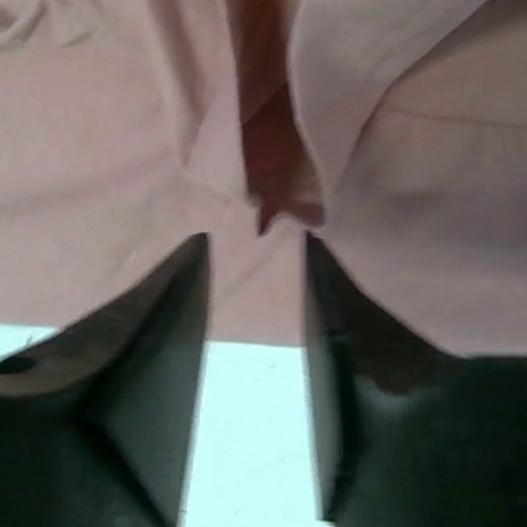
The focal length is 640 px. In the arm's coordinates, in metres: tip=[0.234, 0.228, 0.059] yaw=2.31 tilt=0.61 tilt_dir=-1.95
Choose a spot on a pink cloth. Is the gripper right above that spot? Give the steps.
Pink cloth: at (87, 100)
Where the gripper would land: (277, 223)
Offset right in the image: about -0.069 m
Offset up in the image: about 0.024 m
Image right, in the arm's axes = (cos(yaw), sin(yaw)) = (cos(2.31), sin(2.31)) = (-0.674, 0.739)
Image up, in the arm's axes = (-sin(yaw), cos(yaw)) = (-0.739, -0.674)
Move = offset right * image right + offset up * image up = -0.069 * (-0.674, 0.739) + 0.024 * (-0.739, -0.674) = (0.029, -0.067) m
Target = tip + move = (0.234, 0.228) + (0.029, -0.067) = (0.263, 0.161) m
Distance to move = sqrt(0.029^2 + (-0.067)^2) = 0.073 m
Lined up (within 0.02 m)? 0.073 >= 0.02, so no
